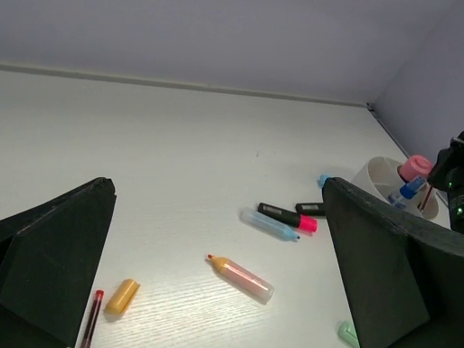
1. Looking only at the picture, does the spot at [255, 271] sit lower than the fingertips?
Yes
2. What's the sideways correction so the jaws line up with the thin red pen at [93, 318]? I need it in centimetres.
Left: 15cm
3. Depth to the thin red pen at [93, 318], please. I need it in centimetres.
~39cm
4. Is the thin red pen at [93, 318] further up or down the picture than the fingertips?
Down
